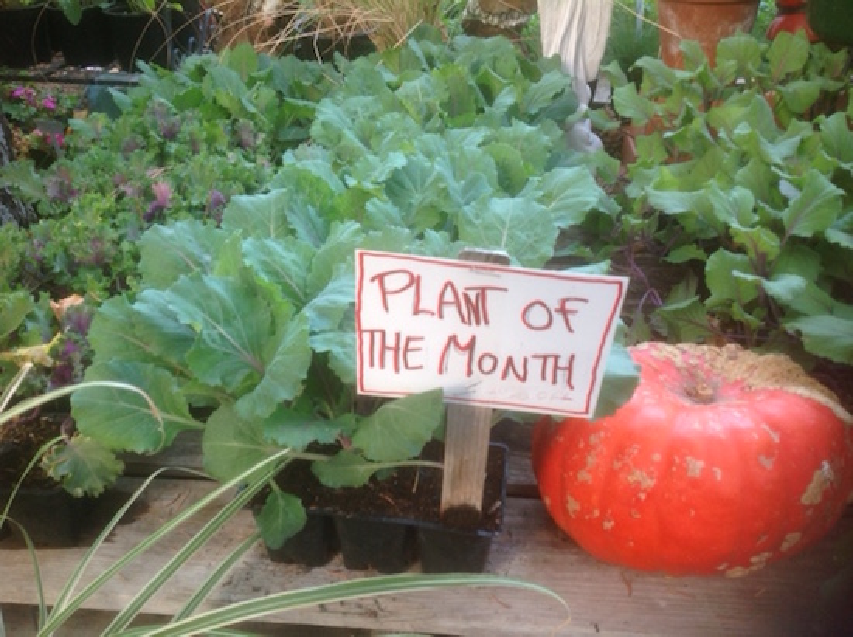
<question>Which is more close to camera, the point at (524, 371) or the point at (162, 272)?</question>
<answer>point at (524, 371)</answer>
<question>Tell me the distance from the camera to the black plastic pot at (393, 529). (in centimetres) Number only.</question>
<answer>92.4</answer>
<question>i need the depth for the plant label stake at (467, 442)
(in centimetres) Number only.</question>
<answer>86.8</answer>
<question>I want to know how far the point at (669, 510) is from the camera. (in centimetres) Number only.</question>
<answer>90.9</answer>
